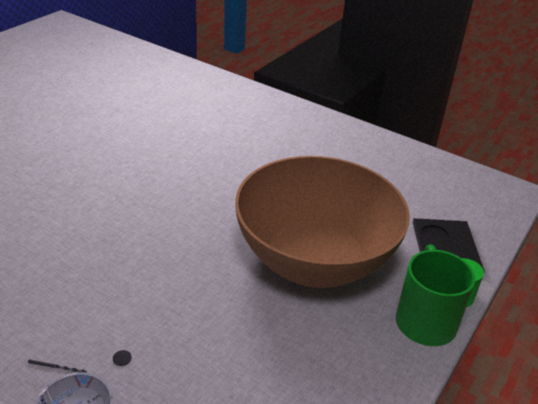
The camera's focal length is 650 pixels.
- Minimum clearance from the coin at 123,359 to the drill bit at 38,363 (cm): 3 cm
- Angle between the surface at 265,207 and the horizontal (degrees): 57 degrees
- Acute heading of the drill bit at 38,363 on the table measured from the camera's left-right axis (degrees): 10 degrees
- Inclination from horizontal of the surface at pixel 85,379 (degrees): 61 degrees
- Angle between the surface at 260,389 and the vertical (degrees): 90 degrees
